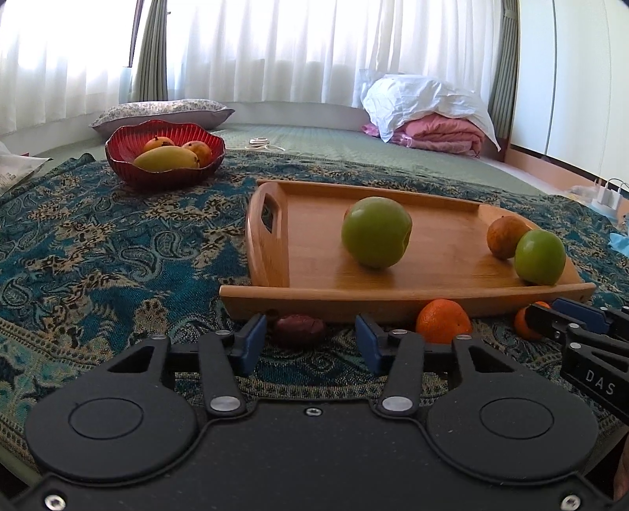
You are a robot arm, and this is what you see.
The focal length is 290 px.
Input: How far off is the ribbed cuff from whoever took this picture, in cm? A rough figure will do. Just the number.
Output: not found
